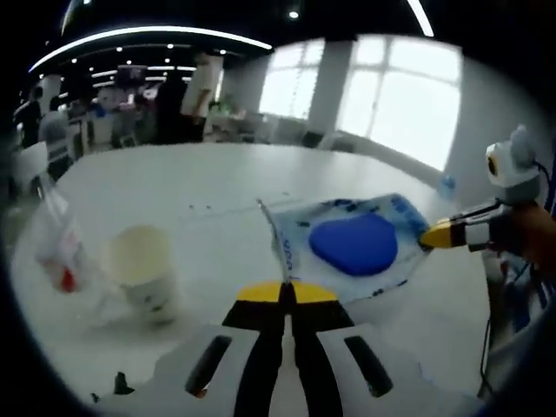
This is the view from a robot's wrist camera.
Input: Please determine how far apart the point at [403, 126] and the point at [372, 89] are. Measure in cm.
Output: 72
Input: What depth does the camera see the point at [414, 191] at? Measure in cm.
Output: 90
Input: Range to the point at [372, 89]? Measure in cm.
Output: 202
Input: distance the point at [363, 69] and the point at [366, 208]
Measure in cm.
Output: 290
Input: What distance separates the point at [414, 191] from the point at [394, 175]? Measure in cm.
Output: 30
